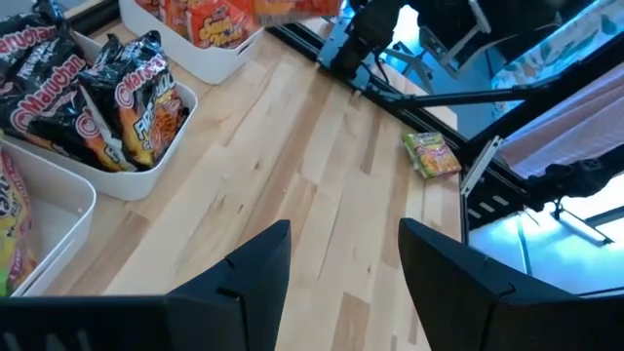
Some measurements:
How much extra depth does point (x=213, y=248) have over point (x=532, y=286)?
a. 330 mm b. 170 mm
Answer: a.
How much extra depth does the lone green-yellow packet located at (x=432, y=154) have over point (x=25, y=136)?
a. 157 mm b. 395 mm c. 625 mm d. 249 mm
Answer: b.
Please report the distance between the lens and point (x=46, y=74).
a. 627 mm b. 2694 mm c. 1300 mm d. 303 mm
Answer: d.
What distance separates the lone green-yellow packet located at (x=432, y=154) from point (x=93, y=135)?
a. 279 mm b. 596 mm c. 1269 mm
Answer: b.
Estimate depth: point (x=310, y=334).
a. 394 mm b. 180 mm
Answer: a.
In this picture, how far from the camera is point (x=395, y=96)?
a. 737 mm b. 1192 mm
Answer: a.
